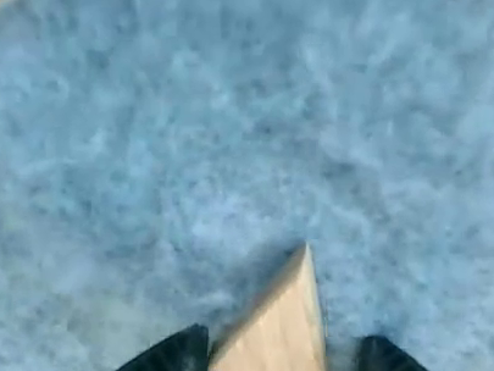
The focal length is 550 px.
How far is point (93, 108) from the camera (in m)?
0.091
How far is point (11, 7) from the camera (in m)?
0.085
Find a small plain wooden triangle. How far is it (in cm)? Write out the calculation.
Location: (283, 342)
Edge pixels: (210, 357), (323, 341)
Span in the image = sqrt((323 - 210)^2 + (357 - 341)^2) = 114 px
Actual span ≈ 2.4 cm
Depth = focal length * actual span / span in the image = 550 * 2.4 / 114 = 11.6 cm
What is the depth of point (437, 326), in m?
0.102
